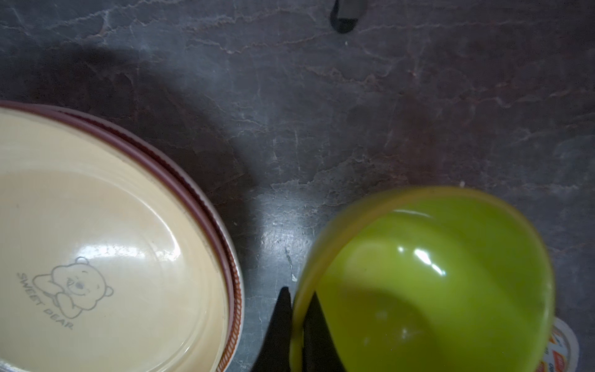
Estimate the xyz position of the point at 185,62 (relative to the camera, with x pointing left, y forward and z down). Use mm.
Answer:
(69, 133, -70)

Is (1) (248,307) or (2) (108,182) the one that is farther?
(1) (248,307)

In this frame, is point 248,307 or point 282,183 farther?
point 248,307

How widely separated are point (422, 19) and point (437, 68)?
0.03 metres

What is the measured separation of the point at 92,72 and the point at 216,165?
0.09 m

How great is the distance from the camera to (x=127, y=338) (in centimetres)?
14.2

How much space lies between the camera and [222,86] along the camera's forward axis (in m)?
0.14

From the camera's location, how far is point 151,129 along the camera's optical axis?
141 mm

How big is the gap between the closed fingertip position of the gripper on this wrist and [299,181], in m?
0.07

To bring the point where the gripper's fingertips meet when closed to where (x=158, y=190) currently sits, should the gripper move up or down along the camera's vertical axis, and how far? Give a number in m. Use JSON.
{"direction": "up", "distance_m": 0.046}

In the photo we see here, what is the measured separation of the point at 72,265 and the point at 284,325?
0.14 m

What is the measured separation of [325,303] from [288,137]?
9.7cm

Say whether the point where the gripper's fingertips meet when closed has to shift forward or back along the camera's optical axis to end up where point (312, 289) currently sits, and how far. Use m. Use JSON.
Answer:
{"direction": "back", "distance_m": 0.021}

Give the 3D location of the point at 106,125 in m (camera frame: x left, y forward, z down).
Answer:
(0.092, 0.102, -0.026)

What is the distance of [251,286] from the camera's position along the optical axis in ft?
0.55

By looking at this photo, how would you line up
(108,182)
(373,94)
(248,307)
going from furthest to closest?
(248,307) → (373,94) → (108,182)

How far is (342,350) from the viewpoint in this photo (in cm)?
11.2

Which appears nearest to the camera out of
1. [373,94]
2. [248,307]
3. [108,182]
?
[108,182]

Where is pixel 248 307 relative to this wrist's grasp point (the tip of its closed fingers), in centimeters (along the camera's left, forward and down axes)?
(3.6, 7.6, 4.6)

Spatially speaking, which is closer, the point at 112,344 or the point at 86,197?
the point at 86,197

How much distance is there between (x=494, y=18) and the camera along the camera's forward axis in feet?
0.41

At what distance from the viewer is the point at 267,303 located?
169mm

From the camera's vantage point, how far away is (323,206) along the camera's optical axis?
0.15 metres

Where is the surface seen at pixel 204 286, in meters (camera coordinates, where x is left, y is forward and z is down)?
(0.055, 0.128, 0.061)

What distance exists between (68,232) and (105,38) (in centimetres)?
11.2

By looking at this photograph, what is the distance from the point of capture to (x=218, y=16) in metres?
0.13

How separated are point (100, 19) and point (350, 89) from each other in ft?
0.52
